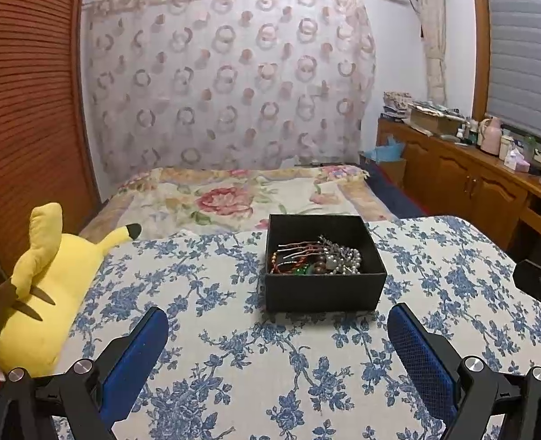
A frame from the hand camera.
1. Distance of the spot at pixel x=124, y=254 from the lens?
Approximately 39 cm.
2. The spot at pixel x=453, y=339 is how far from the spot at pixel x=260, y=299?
Approximately 23 cm.
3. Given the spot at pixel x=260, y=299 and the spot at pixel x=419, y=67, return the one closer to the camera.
The spot at pixel x=260, y=299.
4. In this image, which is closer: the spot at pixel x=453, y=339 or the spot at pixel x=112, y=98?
The spot at pixel x=453, y=339.
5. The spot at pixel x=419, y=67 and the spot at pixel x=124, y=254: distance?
Approximately 256 cm.
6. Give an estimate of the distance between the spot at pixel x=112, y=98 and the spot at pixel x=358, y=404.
Approximately 231 cm.
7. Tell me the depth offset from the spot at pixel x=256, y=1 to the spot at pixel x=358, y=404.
Approximately -139 cm.
